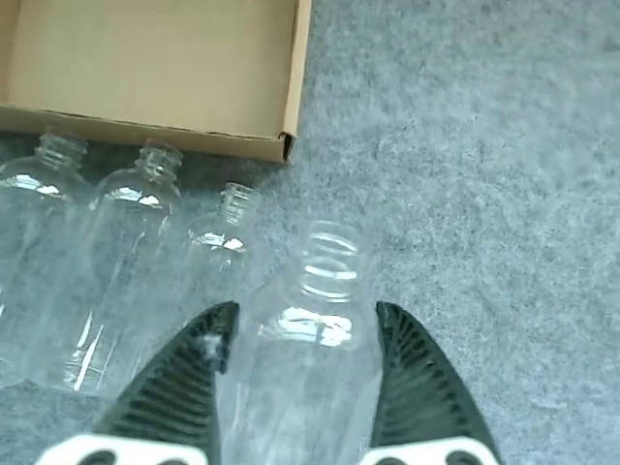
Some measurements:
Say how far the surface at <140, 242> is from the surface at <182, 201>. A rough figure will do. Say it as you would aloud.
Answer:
Twenty-eight millimetres.
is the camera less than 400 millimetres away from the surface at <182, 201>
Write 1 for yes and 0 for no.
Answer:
1
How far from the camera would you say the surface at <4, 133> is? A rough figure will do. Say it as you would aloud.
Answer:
Two hundred fourteen millimetres.
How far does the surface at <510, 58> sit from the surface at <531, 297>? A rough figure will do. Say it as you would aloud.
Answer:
One hundred thirty-one millimetres.
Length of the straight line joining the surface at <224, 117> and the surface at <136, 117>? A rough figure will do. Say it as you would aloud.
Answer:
Forty-three millimetres.
